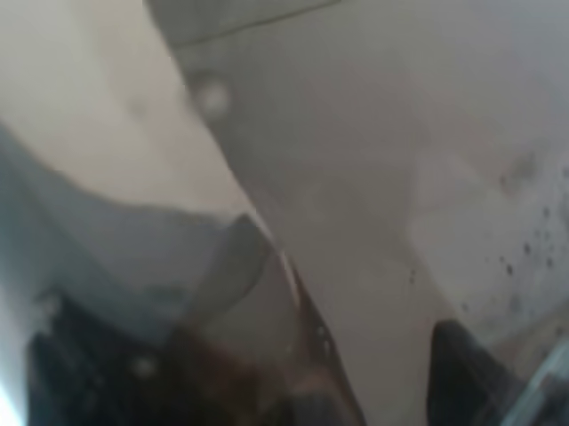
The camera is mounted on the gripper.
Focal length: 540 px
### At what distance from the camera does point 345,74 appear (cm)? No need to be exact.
~41 cm

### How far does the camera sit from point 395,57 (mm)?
~417 mm

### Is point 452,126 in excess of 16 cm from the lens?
Yes

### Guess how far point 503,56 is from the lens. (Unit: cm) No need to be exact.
~42 cm

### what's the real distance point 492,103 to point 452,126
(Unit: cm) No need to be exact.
~3 cm

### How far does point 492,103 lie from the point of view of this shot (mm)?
~411 mm

